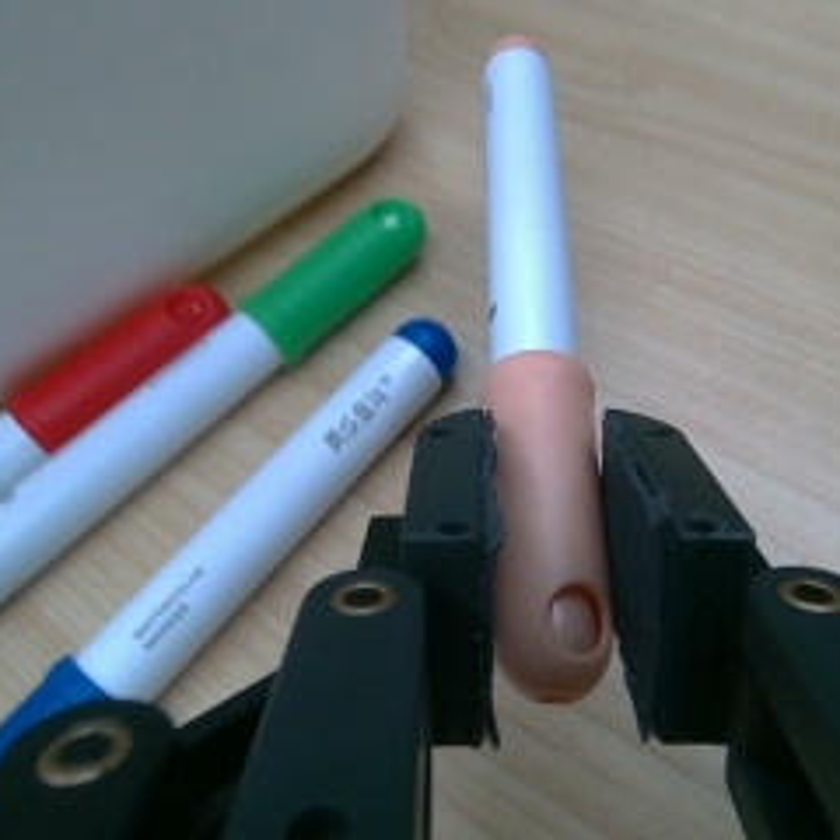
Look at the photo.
Query: Would a rightward swipe starting at the green-capped marker at (365, 253), as seen by the camera, head toward the peach-capped marker at (551, 614)?
Result: yes
Query: With +z pointing forward from the camera, does the blue-capped marker at (145, 645) have the greater z coordinate compared with the peach-capped marker at (551, 614)?
Result: yes
Query: Suppose the robot wants the blue-capped marker at (145, 645) to leave its view as fast as possible. Should it rotate the camera left or right?
Result: right
Query: Using only one horizontal arrow key, which one, right or left, walks a crosshair from the green-capped marker at (365, 253) onto the peach-capped marker at (551, 614)?
Result: right
Query: If a background remover erased everything farther away than the nearer of the blue-capped marker at (145, 645) and the peach-capped marker at (551, 614), would the blue-capped marker at (145, 645) be erased?
Result: yes
Query: Scrolling through this picture from its lower end, which of the green-capped marker at (365, 253) or the blue-capped marker at (145, 645) do you come across first?
Result: the blue-capped marker
